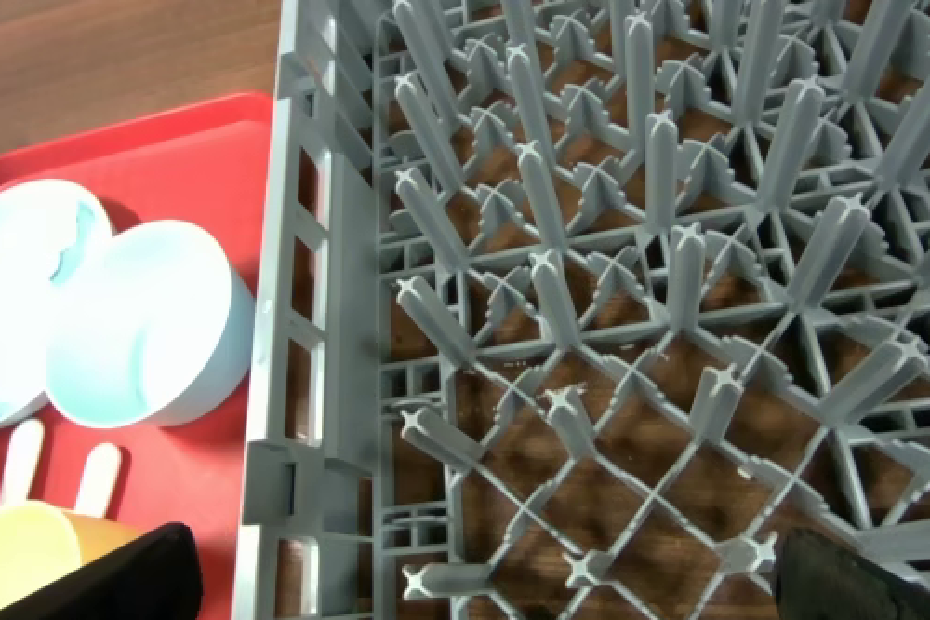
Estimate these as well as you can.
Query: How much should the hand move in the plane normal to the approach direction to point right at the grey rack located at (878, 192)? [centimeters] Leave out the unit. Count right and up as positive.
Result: +18.1, +1.5
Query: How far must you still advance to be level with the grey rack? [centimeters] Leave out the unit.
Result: 21.0
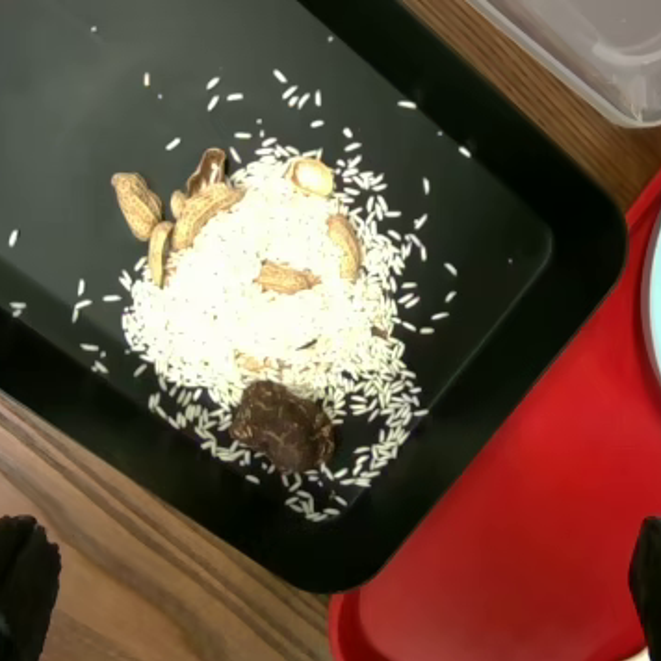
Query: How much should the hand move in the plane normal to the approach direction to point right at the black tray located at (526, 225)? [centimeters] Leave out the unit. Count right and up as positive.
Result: +7.7, +0.3
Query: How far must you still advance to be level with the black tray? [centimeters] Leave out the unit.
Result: 17.6
